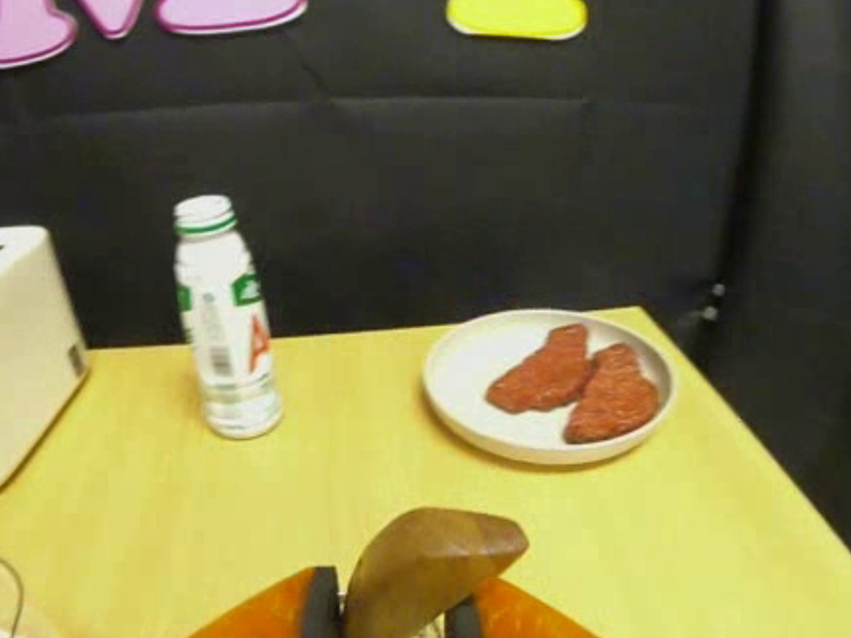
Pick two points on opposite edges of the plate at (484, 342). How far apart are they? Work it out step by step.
Physical size ~ 19.8 cm
Edges: (425, 387), (676, 387)
Apparent size = 676 - 425 = 251 px
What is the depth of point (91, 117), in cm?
58.6
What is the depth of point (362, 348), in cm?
60.4
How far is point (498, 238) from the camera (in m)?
0.731
